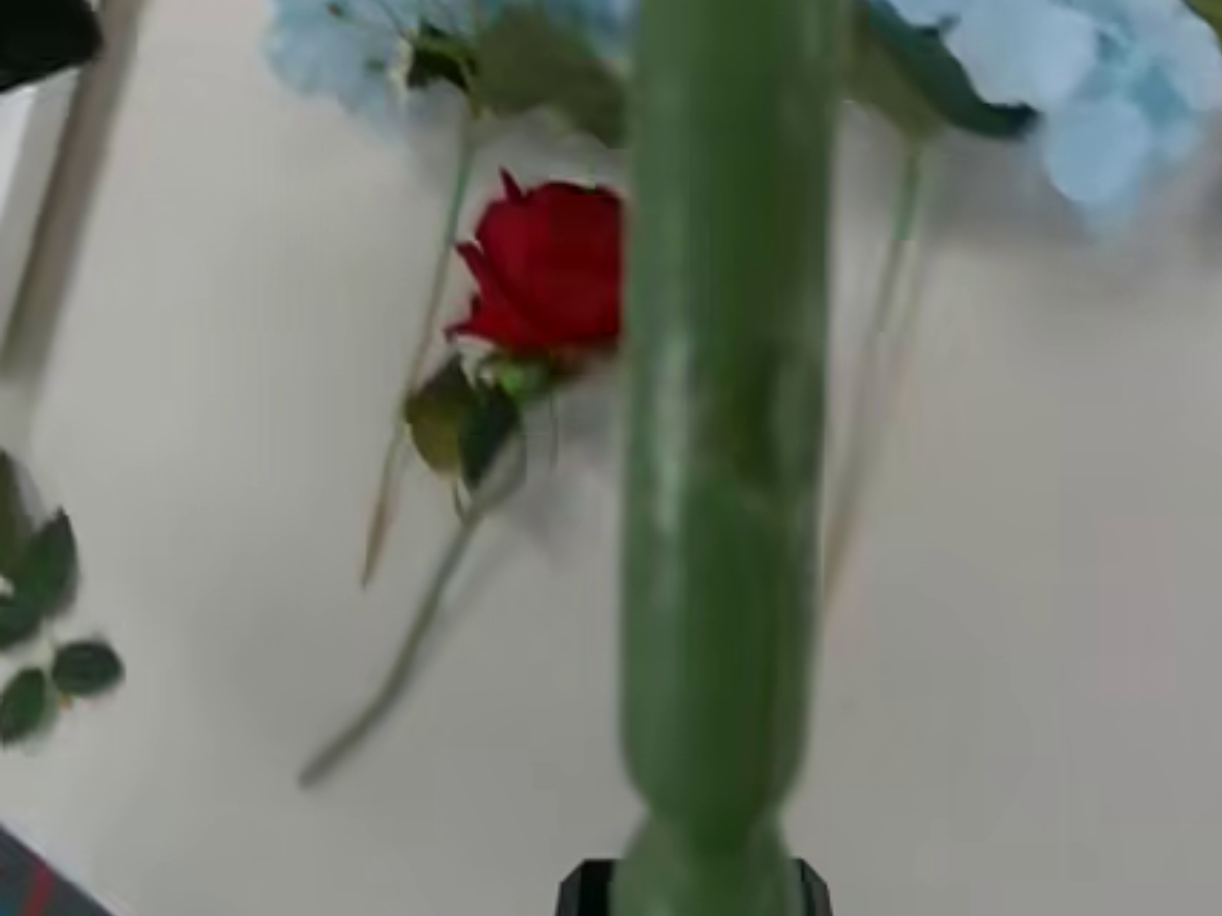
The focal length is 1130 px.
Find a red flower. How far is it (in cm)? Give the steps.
Position in the image: (556, 264)
Endpoints: (530, 354), (552, 184)
Apparent span = √((552 − 530)² + (354 − 184)²) = 171 px
True span ≈ 6.4 cm
Depth = focal length × true span / apparent span = 1130 × 6.4 / 171 = 42.3 cm
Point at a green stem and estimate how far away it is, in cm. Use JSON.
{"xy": [384, 508], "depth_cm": 50.8}
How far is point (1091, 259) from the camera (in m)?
0.38
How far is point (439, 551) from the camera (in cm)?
49.2
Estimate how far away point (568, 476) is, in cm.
46.6
